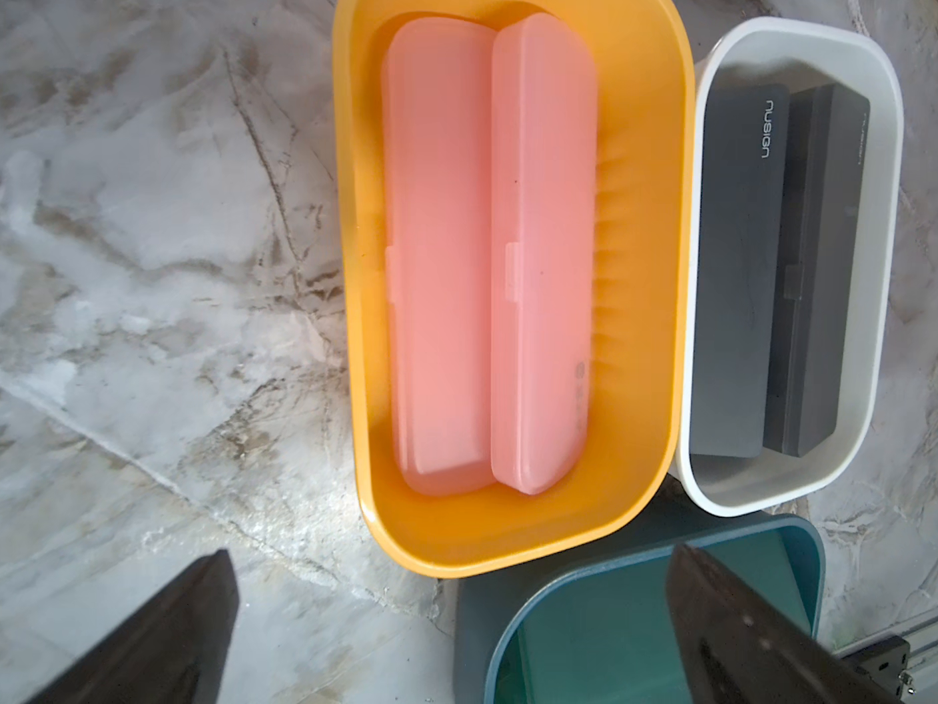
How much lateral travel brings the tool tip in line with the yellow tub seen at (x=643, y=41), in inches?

Right: 3.6 in

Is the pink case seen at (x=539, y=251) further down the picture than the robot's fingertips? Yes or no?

No

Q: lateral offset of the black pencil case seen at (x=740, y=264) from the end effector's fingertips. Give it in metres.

Right: 0.163 m

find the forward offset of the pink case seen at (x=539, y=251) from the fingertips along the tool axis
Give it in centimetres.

14.8 cm

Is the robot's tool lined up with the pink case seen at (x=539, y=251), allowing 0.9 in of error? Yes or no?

No

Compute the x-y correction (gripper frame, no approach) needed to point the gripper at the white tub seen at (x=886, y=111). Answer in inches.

Right: 10.1 in, up: 2.8 in

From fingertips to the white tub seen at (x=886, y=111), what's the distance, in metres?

0.349 m

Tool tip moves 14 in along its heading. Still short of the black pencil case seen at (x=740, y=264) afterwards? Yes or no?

No

